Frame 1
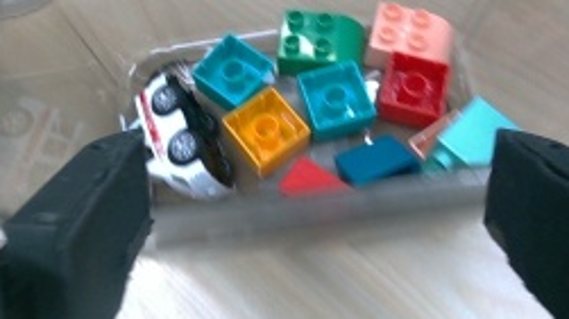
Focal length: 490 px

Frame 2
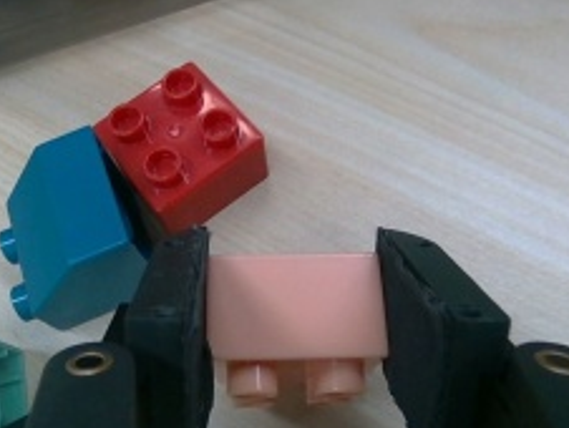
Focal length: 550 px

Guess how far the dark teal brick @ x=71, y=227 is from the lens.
around 11.2 centimetres

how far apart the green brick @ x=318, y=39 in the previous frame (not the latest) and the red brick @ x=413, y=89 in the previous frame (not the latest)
around 5.8 centimetres

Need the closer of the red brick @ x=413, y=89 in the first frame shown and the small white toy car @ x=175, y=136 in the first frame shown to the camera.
the small white toy car

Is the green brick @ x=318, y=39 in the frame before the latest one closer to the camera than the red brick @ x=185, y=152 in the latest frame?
nope

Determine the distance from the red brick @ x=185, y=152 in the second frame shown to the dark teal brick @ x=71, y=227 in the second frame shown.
around 3.4 centimetres

